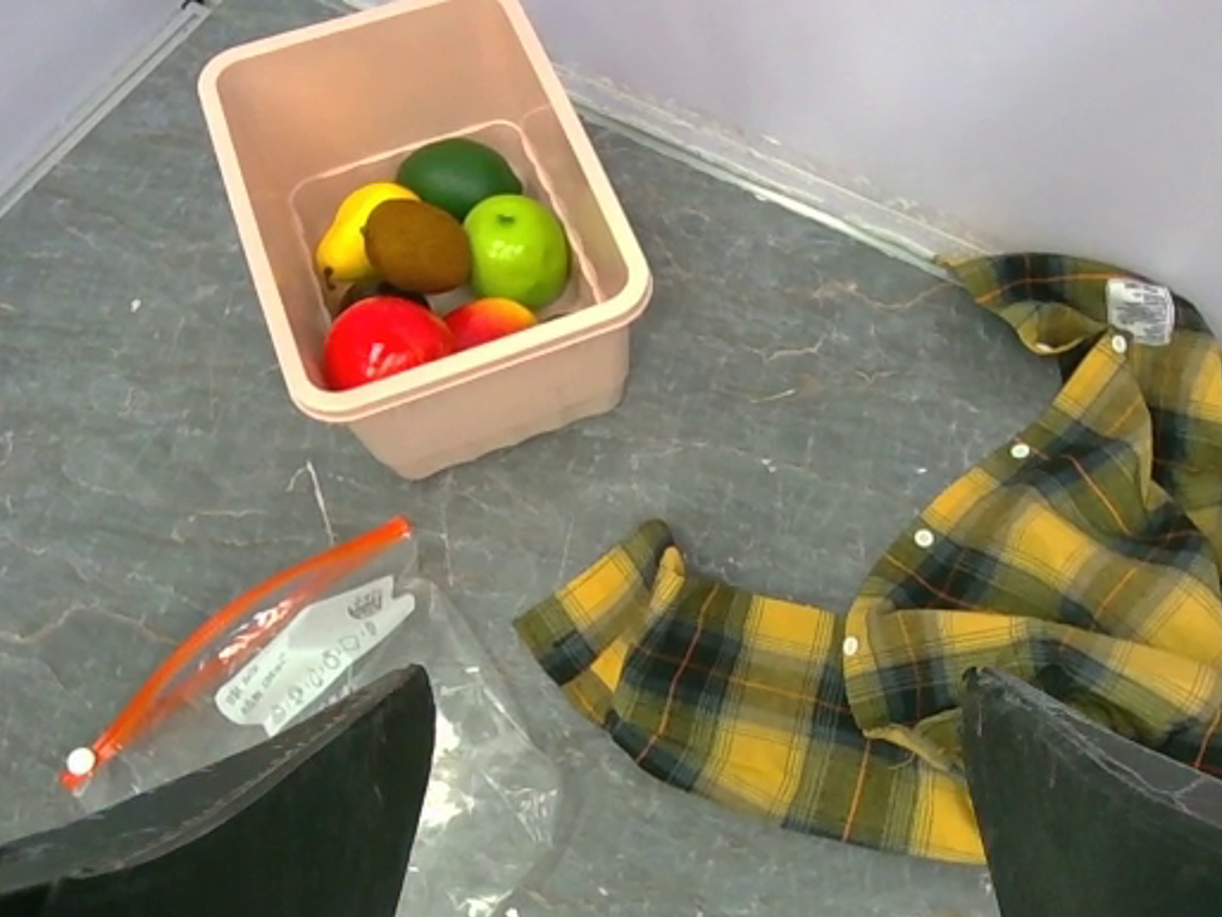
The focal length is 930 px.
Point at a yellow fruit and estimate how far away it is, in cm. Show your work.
Pixel: (341, 260)
Opposite edges: (330, 281), (390, 183)
Size in pixels = √((390 − 330)² + (281 − 183)²) = 115 px
Physical size ≈ 8.1 cm
Depth = focal length × physical size / size in pixels = 930 × 8.1 / 115 = 65.5 cm
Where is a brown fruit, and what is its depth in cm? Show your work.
Pixel: (415, 244)
Opposite edges: (365, 247), (468, 247)
Size in pixels = 468 − 365 = 103 px
Physical size ≈ 6.5 cm
Depth = focal length × physical size / size in pixels = 930 × 6.5 / 103 = 58.7 cm
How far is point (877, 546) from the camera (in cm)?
64.0
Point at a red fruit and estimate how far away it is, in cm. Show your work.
Pixel: (384, 334)
Opposite edges: (324, 355), (437, 317)
Size in pixels = √((437 − 324)² + (355 − 317)²) = 119 px
Physical size ≈ 7.0 cm
Depth = focal length × physical size / size in pixels = 930 × 7.0 / 119 = 54.7 cm
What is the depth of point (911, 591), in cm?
61.8
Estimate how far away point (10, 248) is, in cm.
71.6
